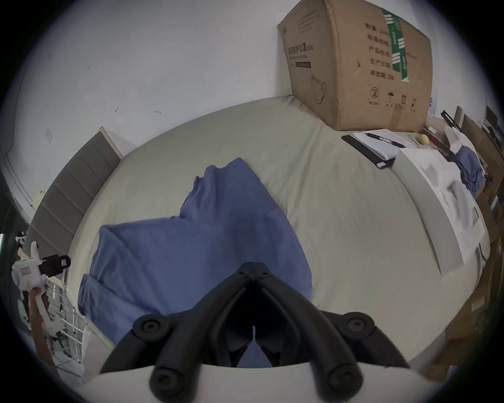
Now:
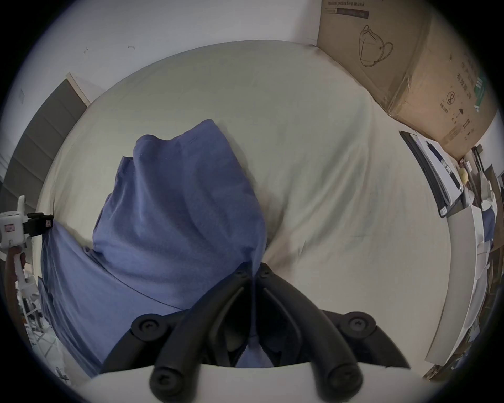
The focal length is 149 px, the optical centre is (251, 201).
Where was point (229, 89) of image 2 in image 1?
[243, 144]
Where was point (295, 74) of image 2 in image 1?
[275, 127]
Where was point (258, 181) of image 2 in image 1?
[262, 175]
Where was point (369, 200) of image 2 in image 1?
[311, 171]
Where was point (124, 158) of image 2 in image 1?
[198, 177]
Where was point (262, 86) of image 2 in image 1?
[259, 139]
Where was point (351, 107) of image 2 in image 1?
[305, 137]
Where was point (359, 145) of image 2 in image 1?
[306, 153]
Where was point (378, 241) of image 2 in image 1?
[318, 184]
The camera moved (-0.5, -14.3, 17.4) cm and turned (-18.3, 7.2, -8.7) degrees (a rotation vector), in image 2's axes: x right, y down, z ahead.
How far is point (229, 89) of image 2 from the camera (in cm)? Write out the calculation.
Same point in image 1: (243, 144)
Lens distortion: too large to triangulate
Estimated depth ~ 18.8 cm
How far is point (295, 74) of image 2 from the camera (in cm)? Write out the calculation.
Same point in image 1: (275, 127)
Lens distortion: too large to triangulate
Estimated depth ~ 21.1 cm
